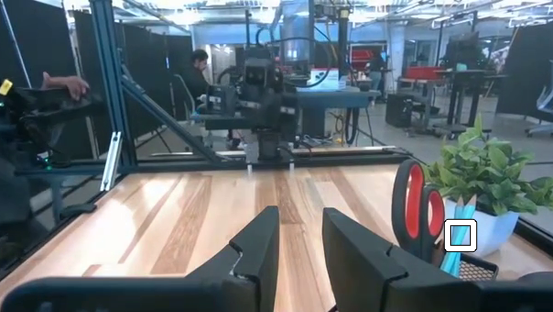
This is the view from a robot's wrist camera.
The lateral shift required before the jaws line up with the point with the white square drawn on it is six inches to the right.
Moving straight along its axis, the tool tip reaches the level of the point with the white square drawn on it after four inches.
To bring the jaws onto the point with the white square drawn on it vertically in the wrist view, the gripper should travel three inches down.
